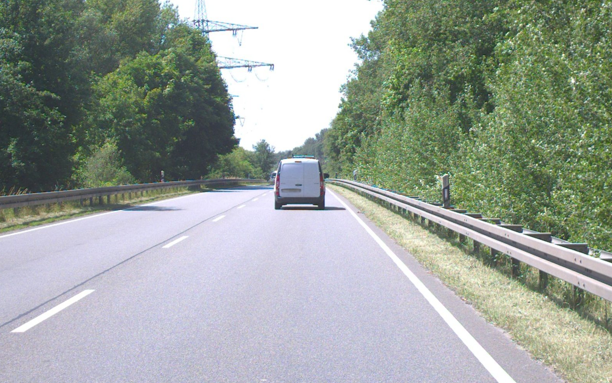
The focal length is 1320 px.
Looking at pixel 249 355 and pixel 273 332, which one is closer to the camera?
pixel 249 355

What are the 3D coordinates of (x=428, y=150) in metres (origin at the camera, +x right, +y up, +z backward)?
(4.35, 1.44, -46.92)

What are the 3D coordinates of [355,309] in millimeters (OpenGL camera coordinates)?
(526, -1238, -14044)

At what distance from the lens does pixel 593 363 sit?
9620 mm

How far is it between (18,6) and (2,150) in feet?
20.4

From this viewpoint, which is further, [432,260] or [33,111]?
[33,111]

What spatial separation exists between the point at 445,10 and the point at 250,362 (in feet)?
122

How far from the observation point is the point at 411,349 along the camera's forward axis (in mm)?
10892

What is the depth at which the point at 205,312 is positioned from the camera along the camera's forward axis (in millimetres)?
13447

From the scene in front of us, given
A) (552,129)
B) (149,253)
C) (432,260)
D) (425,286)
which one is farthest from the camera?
(552,129)

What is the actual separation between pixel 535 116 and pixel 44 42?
25.4 meters

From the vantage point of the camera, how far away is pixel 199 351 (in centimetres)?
1071

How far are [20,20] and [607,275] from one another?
40.4 meters

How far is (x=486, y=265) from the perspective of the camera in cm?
1855

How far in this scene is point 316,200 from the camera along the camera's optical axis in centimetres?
4454

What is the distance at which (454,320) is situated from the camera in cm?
1292

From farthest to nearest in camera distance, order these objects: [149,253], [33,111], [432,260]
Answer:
[33,111], [149,253], [432,260]

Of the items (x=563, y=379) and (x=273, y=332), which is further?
(x=273, y=332)

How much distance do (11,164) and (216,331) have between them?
113 feet

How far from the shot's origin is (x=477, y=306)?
14207 mm

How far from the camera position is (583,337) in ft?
36.5

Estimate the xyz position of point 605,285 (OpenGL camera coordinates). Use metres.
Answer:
(2.37, -0.74, -10.48)

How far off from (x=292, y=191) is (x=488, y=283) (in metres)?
28.8
